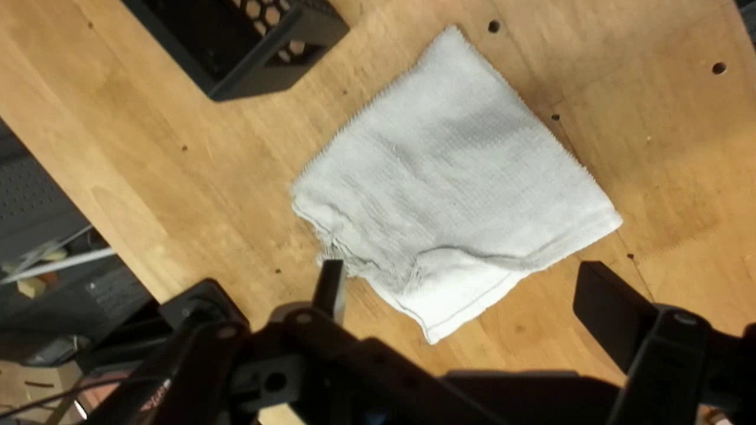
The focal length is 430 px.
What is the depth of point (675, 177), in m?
0.36
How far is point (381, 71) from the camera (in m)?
0.37
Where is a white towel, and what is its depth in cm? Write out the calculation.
Position in the image: (445, 193)
Endpoints: (365, 277), (539, 121)
Apparent size = sqrt((539 - 365)^2 + (277 - 121)^2) = 234 px
Actual size ≈ 20.5 cm
Distance = focal length * actual size / apparent size = 430 * 20.5 / 234 = 37.7 cm
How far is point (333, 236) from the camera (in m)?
0.41
